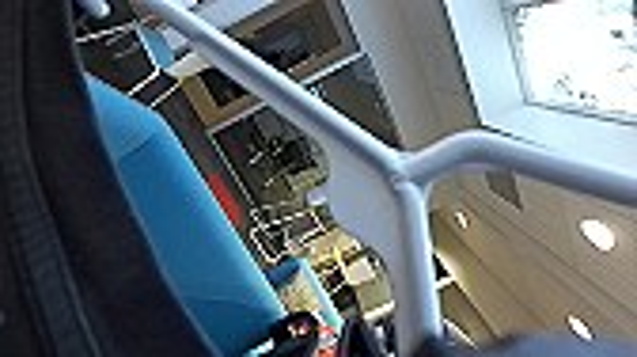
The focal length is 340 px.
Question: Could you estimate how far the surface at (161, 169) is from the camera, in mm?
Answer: About 1199 mm.

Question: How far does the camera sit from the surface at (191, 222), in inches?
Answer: The depth is 49.0 in.

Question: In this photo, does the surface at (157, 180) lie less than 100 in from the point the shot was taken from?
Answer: yes

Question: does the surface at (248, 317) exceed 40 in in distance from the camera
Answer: yes

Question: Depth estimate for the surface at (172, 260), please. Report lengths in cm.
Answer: 124.1 cm from the camera.

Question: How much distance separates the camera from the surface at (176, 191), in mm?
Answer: I'd say 1219 mm.

